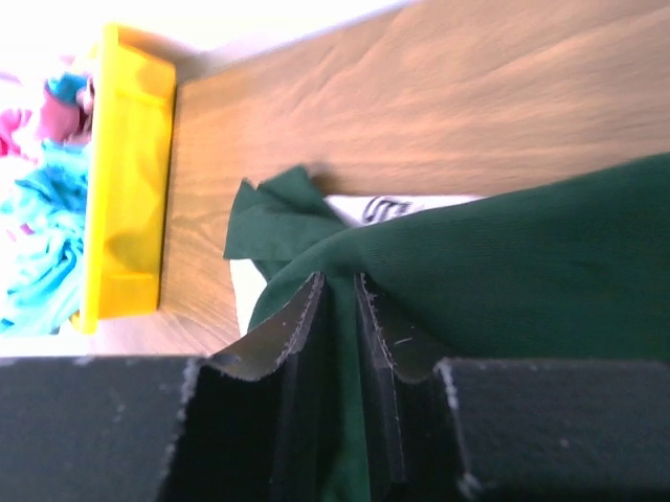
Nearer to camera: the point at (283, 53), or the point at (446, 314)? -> point at (446, 314)
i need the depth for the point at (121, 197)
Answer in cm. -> 33.0
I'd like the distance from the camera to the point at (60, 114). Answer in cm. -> 42.4
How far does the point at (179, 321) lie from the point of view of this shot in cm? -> 32.9
